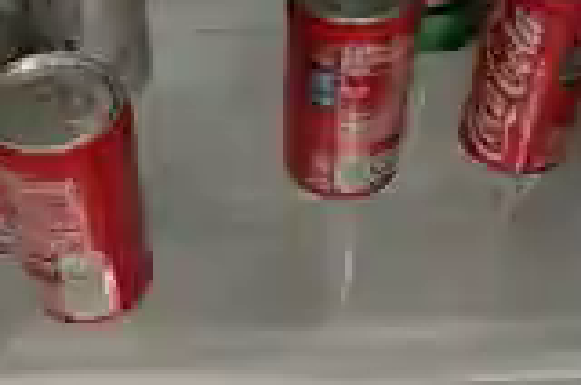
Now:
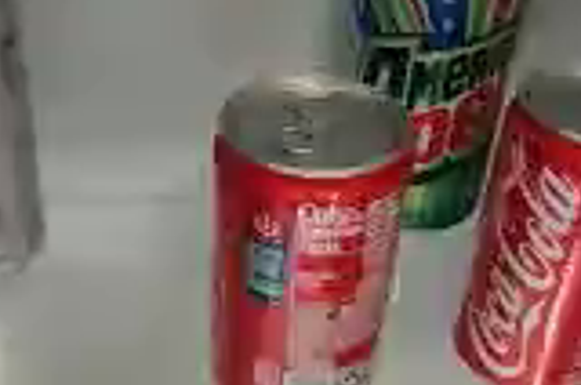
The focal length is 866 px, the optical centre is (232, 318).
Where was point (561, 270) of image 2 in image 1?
[530, 81]
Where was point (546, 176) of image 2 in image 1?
[518, 13]
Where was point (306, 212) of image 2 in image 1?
[350, 47]
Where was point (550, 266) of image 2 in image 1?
[523, 79]
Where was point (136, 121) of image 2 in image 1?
out of view
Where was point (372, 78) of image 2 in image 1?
out of view
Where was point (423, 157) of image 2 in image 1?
out of view
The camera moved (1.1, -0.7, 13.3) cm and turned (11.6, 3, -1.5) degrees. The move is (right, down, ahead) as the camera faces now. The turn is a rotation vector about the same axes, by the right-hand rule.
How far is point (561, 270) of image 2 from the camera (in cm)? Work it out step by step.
In image 1: (530, 81)
Lens distortion: small
With the camera's turn undone = (530, 81) rotated by (-11.6, -3, 1.5) degrees = (475, 271)
Parallax in x = 475 - 561 = -86 px
Pixels from centre = 475 - 232 = 243 px
Depth = (focal length * move right - pixels from centre * move ahead) / parallax = (866 * 1.1 - 243 * 13.3) / (-86) = (952.6 - 3231.9) / (-86) = -2279.3 / (-86) = 26.5 cm
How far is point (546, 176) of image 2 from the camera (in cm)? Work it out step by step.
In image 1: (518, 13)
Lens distortion: small
With the camera's turn undone = (518, 13) rotated by (-11.6, -3, 1.5) degrees = (461, 209)
Parallax in x = 461 - 546 = -85 px
Pixels from centre = 461 - 232 = 229 px
Depth = (focal length * move right - pixels from centre * move ahead) / parallax = (866 * 1.1 - 229 * 13.3) / (-85) = (952.6 - 3045.7) / (-85) = -2093.1 / (-85) = 24.6 cm
